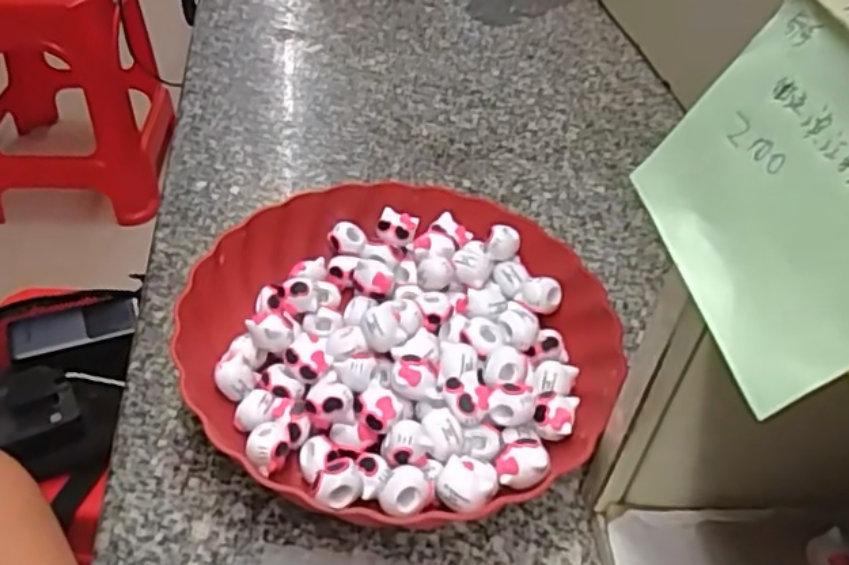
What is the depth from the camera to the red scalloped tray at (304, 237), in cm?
45.2
